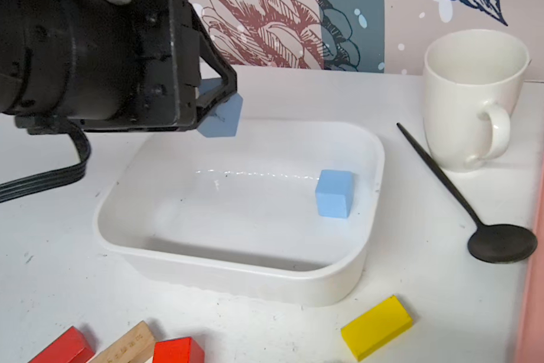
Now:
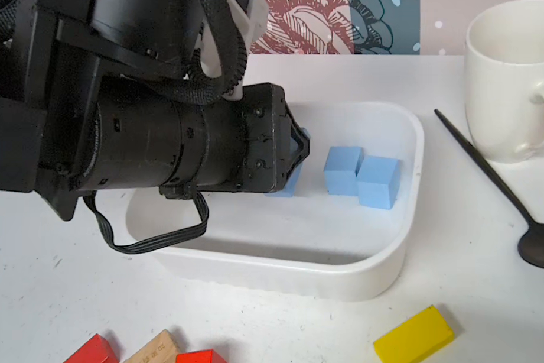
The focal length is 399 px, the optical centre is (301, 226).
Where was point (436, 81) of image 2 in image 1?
[398, 98]
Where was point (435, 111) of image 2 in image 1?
[397, 124]
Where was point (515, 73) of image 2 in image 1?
[465, 92]
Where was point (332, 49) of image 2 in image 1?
[304, 64]
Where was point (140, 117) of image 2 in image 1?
moved
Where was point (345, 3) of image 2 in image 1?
[316, 22]
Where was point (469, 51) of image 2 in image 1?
[427, 71]
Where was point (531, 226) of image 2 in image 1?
[479, 227]
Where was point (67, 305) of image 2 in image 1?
[40, 300]
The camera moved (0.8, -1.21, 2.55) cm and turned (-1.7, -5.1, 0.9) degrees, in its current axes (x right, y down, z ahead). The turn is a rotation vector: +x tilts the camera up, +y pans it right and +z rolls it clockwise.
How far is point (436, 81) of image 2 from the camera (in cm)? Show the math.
Match in image 1: (398, 98)
Lens distortion: small, but non-square pixels can throw off triangulation
Depth ≈ 44.0 cm
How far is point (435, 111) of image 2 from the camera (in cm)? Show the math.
Match in image 1: (397, 124)
Lens distortion: small, but non-square pixels can throw off triangulation
Depth ≈ 41.1 cm
